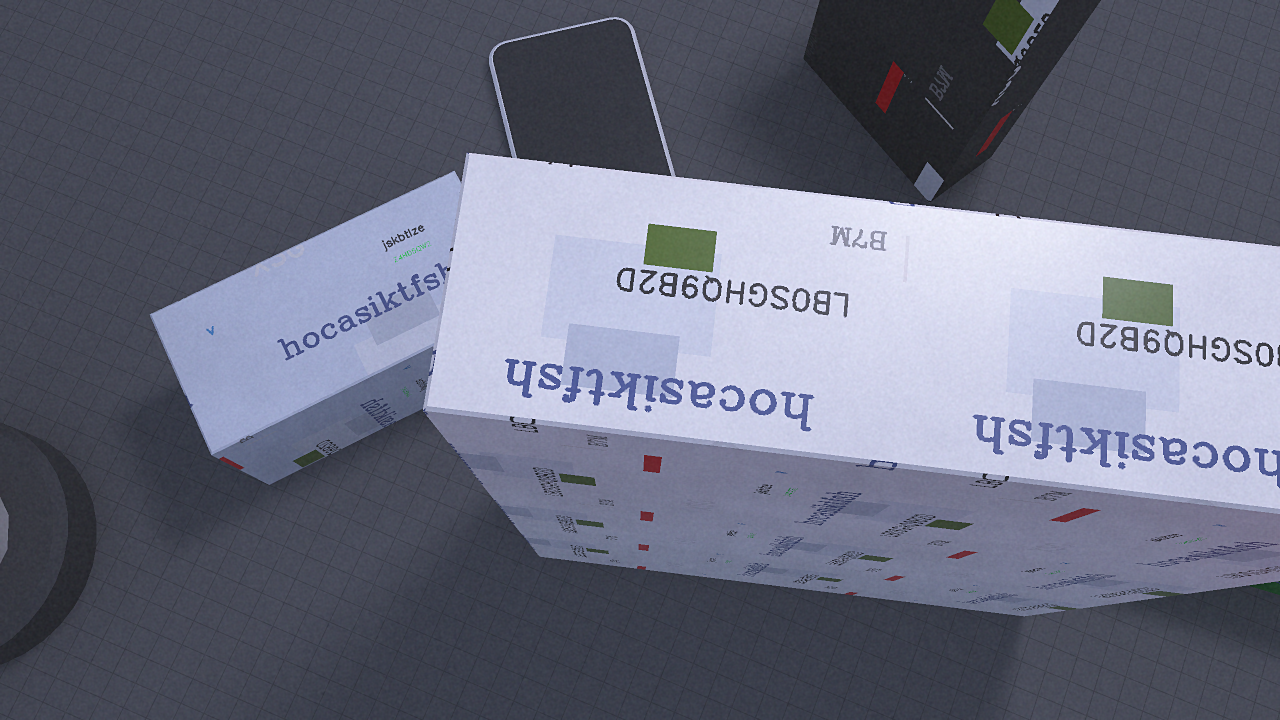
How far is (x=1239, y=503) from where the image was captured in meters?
0.22

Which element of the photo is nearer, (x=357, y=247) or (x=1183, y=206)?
(x=357, y=247)

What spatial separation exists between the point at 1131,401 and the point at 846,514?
0.08m

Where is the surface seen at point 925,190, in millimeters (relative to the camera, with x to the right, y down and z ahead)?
(130, -77, 550)

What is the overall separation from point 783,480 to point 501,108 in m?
0.35

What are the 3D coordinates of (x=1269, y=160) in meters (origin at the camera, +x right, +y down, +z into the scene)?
(0.293, -0.093, 0.562)

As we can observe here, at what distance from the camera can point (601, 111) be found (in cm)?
55.6

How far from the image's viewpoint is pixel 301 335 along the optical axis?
459 mm

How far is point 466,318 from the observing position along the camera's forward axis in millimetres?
229

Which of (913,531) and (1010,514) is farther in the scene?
(913,531)

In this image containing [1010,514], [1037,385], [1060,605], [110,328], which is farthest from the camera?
[110,328]

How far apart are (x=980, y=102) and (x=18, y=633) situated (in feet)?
1.41

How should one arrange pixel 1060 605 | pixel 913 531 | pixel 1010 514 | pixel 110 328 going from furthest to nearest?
pixel 110 328 → pixel 1060 605 → pixel 913 531 → pixel 1010 514

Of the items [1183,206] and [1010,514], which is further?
[1183,206]

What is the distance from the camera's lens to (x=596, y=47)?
56.5 centimetres

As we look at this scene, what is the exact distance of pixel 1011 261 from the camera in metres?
0.23

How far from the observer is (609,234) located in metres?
0.23

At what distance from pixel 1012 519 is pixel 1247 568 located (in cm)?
7.4

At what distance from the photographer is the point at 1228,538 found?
0.834ft

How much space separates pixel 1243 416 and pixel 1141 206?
0.36 metres

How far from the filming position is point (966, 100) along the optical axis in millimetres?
472

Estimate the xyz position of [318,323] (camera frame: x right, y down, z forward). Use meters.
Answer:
(-0.123, -0.014, 0.460)

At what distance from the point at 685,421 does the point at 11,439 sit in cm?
37.5
